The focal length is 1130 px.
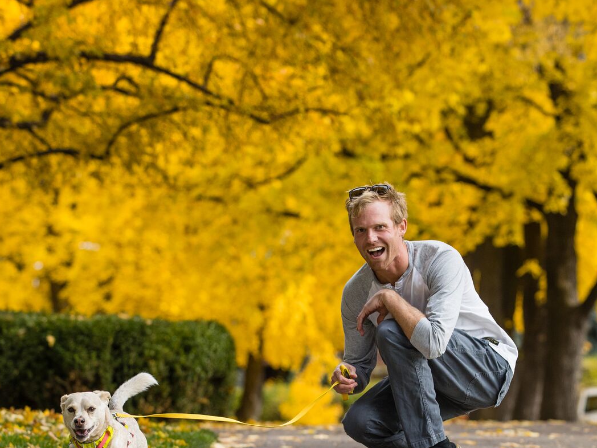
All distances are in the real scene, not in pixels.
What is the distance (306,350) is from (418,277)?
73.1ft

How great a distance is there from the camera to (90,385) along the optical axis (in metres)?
12.0

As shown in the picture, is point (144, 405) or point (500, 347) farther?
point (144, 405)

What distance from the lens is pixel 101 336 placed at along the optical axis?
39.2 ft

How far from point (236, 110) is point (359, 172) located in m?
5.39

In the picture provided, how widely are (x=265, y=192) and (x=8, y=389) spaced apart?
8.16m

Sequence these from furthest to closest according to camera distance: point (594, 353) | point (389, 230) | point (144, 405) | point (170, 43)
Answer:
point (594, 353) > point (170, 43) > point (144, 405) > point (389, 230)

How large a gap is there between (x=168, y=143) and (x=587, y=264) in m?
14.4

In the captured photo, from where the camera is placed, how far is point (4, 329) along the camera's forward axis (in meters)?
12.0

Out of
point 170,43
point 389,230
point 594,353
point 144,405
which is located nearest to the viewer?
point 389,230

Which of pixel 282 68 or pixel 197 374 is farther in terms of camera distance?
pixel 282 68

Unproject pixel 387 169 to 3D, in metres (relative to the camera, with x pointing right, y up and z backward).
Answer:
(1.50, 0.92, -19.24)

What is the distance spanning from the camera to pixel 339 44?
13.5m

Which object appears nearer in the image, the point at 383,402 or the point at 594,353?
the point at 383,402

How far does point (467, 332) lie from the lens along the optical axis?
5860mm

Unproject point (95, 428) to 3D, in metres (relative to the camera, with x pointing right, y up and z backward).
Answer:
(-0.92, -0.93, -5.10)

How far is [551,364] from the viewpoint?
20316mm

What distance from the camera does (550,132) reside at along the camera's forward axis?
754 inches

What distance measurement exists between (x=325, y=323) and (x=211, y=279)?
4.33 m

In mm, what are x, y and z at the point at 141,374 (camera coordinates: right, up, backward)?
(-730, -698, -5224)

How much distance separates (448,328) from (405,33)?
8087 mm

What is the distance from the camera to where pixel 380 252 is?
564cm

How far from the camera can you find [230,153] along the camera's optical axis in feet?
55.9
